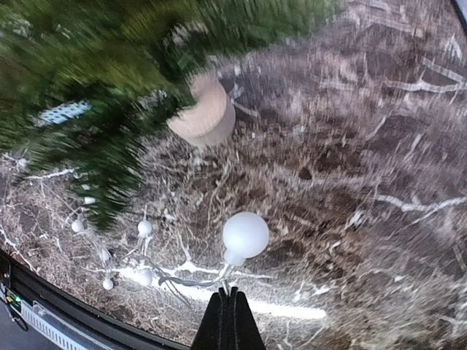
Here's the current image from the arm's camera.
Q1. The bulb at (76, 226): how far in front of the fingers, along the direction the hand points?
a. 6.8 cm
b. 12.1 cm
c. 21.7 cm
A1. c. 21.7 cm

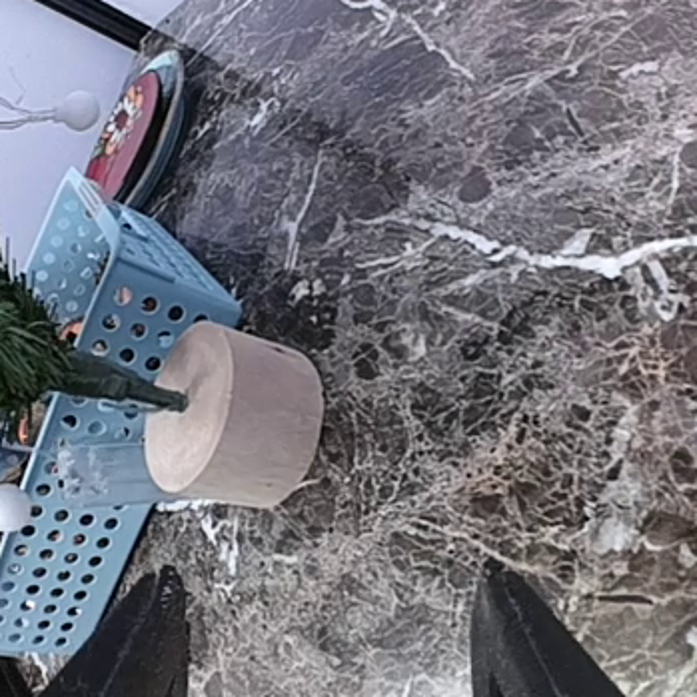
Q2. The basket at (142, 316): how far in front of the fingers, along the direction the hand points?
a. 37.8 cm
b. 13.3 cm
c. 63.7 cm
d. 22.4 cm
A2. d. 22.4 cm

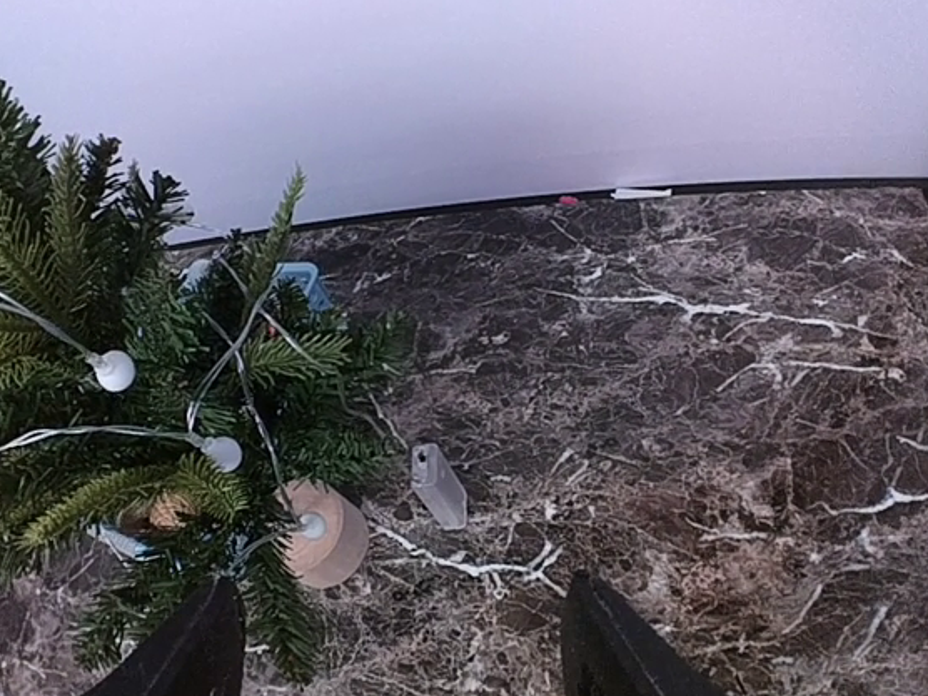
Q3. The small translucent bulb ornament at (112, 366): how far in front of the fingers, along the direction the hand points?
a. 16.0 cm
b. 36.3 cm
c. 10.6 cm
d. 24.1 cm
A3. c. 10.6 cm

